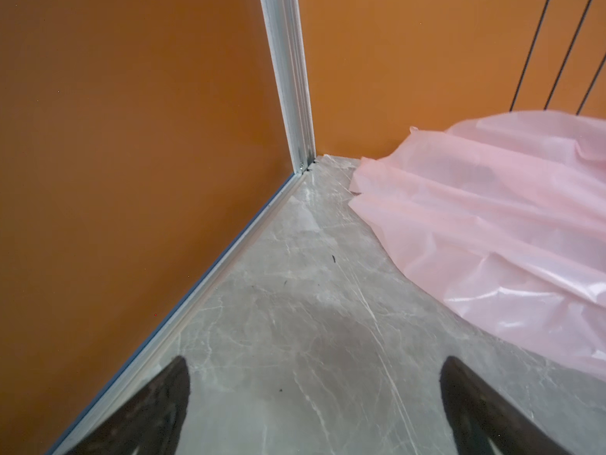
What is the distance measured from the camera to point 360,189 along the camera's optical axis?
350 millimetres

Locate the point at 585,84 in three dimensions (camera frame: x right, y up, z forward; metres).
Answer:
(0.348, 0.164, 0.301)

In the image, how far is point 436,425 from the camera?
19.4cm

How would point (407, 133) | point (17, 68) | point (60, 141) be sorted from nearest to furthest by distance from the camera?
1. point (17, 68)
2. point (60, 141)
3. point (407, 133)

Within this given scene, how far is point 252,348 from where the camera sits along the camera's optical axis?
26.3cm

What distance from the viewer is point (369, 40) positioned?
15.11 inches

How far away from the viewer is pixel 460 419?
3.12 inches

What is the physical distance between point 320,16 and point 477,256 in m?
0.392

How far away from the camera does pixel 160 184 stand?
0.303 m

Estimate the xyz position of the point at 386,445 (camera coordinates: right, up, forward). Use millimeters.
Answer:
(62, -151, 192)

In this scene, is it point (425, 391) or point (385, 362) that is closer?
point (425, 391)

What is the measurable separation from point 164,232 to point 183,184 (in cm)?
5.9

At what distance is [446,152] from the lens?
0.267 metres

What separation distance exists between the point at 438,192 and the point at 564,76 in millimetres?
236

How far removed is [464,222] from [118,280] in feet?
1.154

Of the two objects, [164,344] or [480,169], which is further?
[164,344]

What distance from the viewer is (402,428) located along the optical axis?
197mm
